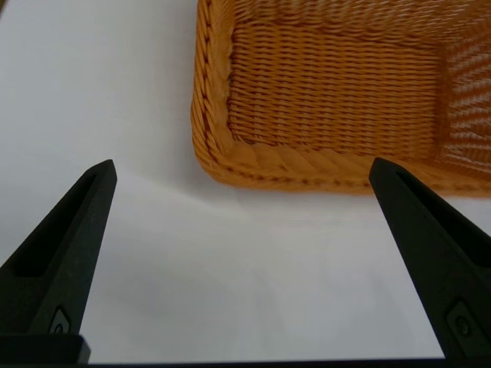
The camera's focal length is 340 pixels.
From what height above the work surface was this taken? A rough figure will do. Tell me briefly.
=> It's 13 in up.
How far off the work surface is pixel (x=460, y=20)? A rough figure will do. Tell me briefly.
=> Its height is 2 in.
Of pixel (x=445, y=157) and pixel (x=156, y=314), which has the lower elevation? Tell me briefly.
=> It's pixel (x=156, y=314).
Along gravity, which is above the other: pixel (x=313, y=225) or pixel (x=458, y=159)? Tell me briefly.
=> It's pixel (x=458, y=159).
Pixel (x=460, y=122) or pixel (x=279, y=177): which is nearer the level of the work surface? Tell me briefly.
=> Pixel (x=460, y=122) is lower.
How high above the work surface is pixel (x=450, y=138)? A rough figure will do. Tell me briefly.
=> Its height is 1 in.
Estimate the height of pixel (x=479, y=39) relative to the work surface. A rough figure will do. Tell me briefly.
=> It's 2 in up.
